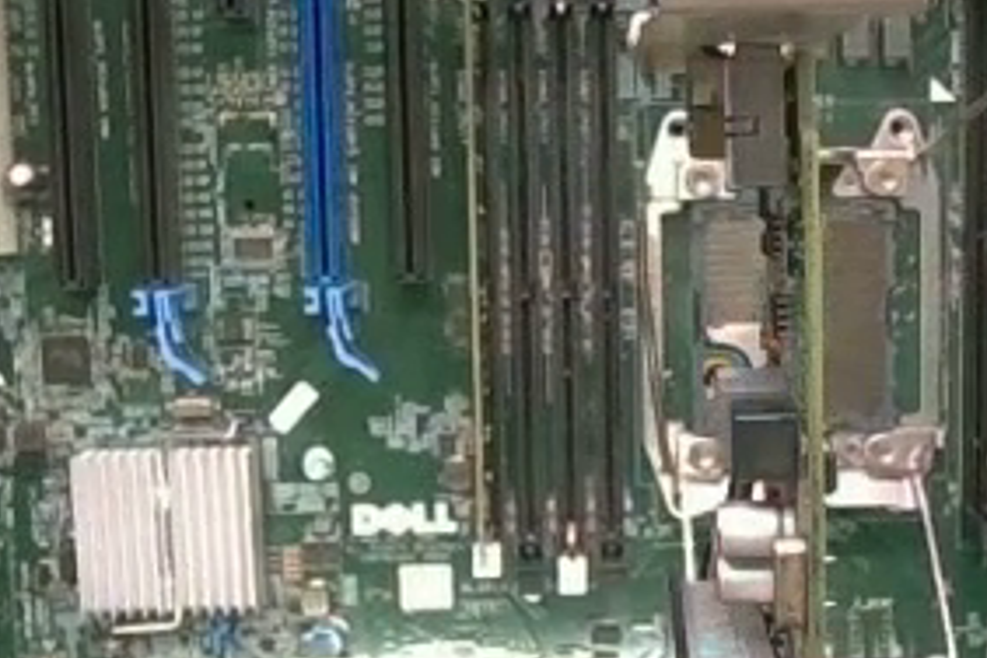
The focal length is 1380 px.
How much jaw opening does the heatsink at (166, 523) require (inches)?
1.8

